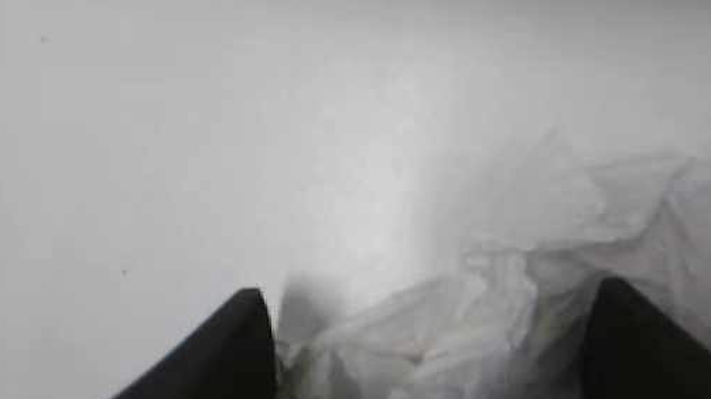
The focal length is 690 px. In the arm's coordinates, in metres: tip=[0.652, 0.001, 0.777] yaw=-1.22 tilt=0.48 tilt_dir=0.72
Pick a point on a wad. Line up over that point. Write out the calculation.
Wad: at (465, 340)
Going straight down, the gripper lands at: (433, 345)
Offset right in the image ≈ 0.006 m
Offset up in the image ≈ 0.003 m
Image right, in the arm's axes = (cos(yaw), sin(yaw)) = (cos(-1.22), sin(-1.22)) = (0.344, -0.939)
Image up, in the arm's axes = (-sin(yaw), cos(yaw)) = (0.939, 0.344)
Move = offset right * image right + offset up * image up = 0.006 * (0.344, -0.939) + 0.003 * (0.939, 0.344) = (0.005, -0.005) m
Target = tip + move = (0.652, 0.001) + (0.005, -0.005) = (0.657, -0.004) m
Length of the move = sqrt(0.005^2 + (-0.005)^2) = 0.007 m
Lined up already (within 0.02 m)? 0.007 < 0.02, so yes
